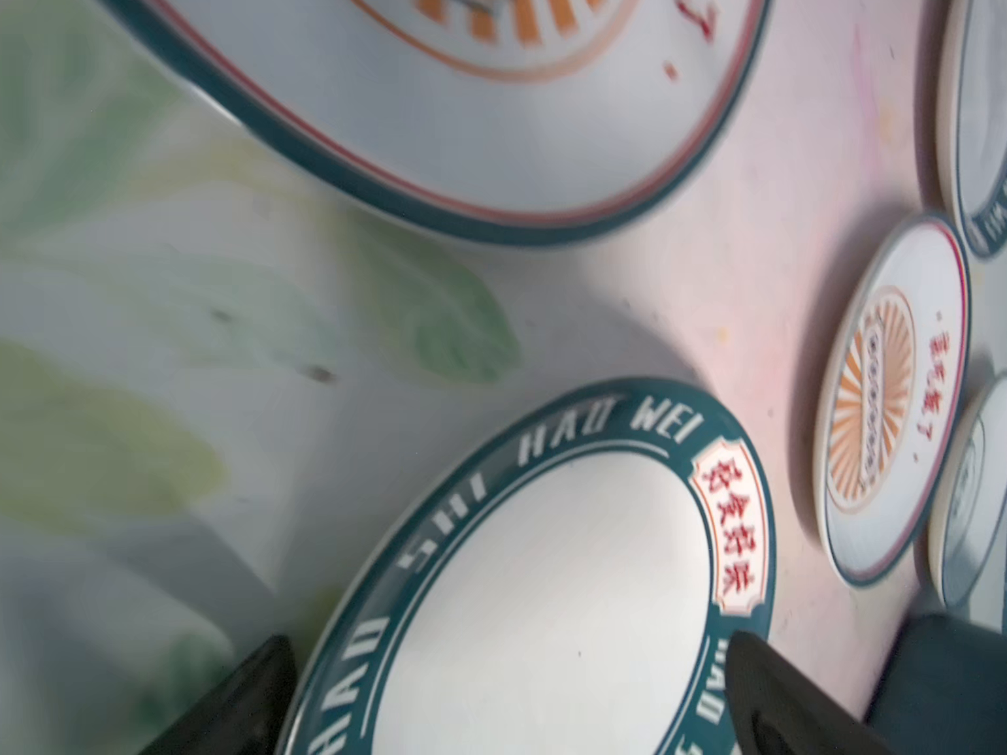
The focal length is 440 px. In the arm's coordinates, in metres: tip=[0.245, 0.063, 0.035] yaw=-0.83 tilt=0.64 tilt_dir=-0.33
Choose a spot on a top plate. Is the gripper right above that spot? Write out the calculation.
Top plate: at (505, 106)
Spot straight below the gripper: (455, 599)
Gap right in the picture ~ 0.016 m
Gap up in the picture ~ 0.112 m
Picture right, in the arm's axes = (cos(yaw), sin(yaw)) = (cos(-0.83), sin(-0.83)) = (0.675, -0.738)
Picture up, in the arm's axes = (-sin(yaw), cos(yaw)) = (0.738, 0.675)
Move = gap right * picture right + gap up * picture up = 0.016 * (0.675, -0.738) + 0.112 * (0.738, 0.675) = (0.093, 0.064) m
Target = tip + move = (0.245, 0.063) + (0.093, 0.064) = (0.338, 0.127) m
Distance to move = sqrt(0.093**2 + 0.064**2) = 0.113 m
Lined up (within 0.02 m)? 0.113 >= 0.02, so no
